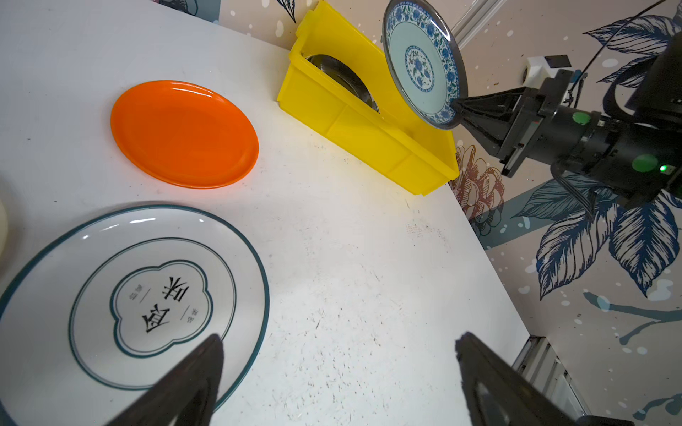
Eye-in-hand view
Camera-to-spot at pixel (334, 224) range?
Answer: In this image, the depth of the spot at pixel (334, 224) is roughly 370 millimeters.
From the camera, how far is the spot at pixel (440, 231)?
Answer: The spot at pixel (440, 231) sits 528 millimeters from the camera.
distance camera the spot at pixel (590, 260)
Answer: The range from the camera to the spot at pixel (590, 260) is 495 millimeters.
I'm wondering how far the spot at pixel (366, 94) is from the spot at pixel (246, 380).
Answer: From the spot at pixel (246, 380) to the spot at pixel (366, 94) it is 500 millimeters.
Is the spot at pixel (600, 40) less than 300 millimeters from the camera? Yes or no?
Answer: No.
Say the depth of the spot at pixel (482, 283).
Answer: Looking through the camera, the spot at pixel (482, 283) is about 527 millimeters away.
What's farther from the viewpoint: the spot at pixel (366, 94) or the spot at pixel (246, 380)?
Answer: Between the spot at pixel (246, 380) and the spot at pixel (366, 94), the one that lies farther from the camera is the spot at pixel (366, 94).
